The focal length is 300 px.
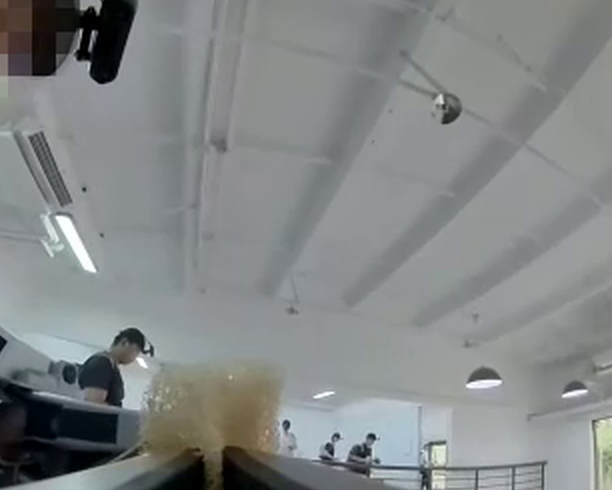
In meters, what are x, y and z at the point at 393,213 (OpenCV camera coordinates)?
(1.048, -0.392, 3.793)

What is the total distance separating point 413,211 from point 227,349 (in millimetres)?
3380

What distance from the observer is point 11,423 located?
0.110 meters

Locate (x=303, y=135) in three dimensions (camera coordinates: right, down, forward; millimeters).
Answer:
(-2, -1048, 2926)

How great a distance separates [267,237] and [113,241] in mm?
2241

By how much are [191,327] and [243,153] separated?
3026mm

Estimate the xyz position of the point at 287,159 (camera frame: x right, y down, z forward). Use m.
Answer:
(-0.171, -0.876, 3.117)

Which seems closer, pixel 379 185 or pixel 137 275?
pixel 379 185

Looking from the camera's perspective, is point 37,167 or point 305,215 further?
point 305,215

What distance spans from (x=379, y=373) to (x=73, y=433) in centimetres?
553.6

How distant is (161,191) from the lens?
318.3cm

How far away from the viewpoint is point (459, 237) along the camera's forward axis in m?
3.939

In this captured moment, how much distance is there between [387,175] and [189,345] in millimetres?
3760

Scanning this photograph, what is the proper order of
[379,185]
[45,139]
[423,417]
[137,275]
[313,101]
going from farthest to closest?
[423,417], [137,275], [379,185], [313,101], [45,139]

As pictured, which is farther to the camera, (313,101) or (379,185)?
(379,185)

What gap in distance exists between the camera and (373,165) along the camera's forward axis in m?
3.252

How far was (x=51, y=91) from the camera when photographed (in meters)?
2.012

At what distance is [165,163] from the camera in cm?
289.6

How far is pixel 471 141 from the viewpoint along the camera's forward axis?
304.3 cm

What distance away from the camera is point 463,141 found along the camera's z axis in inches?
120.09

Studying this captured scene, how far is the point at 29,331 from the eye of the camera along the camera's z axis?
3.494 m

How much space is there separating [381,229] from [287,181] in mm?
1417

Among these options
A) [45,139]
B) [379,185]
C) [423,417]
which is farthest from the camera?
[423,417]
